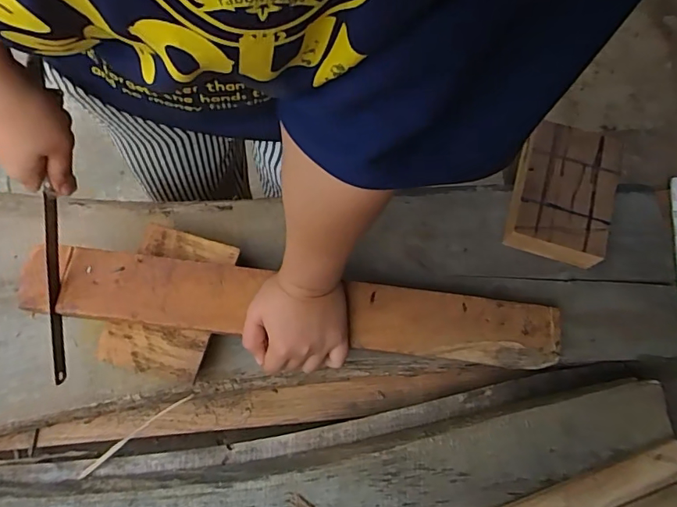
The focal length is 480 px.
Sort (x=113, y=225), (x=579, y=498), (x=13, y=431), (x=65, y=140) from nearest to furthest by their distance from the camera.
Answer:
(x=65, y=140) → (x=579, y=498) → (x=13, y=431) → (x=113, y=225)

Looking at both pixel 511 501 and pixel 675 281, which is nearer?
pixel 511 501

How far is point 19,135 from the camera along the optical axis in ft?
1.249

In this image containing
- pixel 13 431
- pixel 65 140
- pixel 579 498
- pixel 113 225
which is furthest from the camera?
pixel 113 225

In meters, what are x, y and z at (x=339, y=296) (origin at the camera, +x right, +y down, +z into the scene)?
(0.001, 0.044, 0.487)

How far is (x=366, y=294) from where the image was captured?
1.694ft

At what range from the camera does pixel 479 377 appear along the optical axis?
1.845ft

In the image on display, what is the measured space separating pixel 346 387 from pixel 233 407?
134 millimetres

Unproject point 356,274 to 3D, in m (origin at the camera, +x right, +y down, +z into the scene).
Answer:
(0.021, 0.024, 0.555)

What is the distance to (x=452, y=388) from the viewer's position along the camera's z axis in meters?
0.570

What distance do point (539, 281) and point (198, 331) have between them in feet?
1.291

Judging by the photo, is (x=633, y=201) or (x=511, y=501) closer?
(x=511, y=501)

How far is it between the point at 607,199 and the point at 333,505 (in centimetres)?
45.8

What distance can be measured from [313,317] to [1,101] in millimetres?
311

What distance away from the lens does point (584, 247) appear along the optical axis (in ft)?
1.778

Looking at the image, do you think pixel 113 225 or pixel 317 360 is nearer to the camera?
pixel 317 360

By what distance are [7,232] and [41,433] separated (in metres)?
0.238

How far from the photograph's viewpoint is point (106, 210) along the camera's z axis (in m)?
0.592

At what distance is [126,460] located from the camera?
0.512 meters

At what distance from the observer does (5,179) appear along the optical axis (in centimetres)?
131.8

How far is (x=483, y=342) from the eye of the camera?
520 millimetres

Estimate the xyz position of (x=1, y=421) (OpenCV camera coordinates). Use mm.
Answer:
(-356, 177, 503)

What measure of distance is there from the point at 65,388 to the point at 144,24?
0.474m
